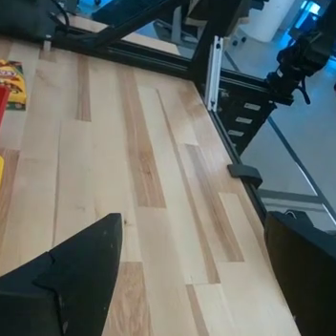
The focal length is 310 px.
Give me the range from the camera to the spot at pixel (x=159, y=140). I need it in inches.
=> 19.1 inches
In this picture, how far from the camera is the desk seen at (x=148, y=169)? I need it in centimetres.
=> 42.9 centimetres
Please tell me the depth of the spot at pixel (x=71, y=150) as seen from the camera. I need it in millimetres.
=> 402 millimetres
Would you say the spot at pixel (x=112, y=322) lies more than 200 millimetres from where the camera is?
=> yes
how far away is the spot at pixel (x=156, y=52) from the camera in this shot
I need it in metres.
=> 0.685 metres
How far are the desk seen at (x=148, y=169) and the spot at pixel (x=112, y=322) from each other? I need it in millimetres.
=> 210 millimetres
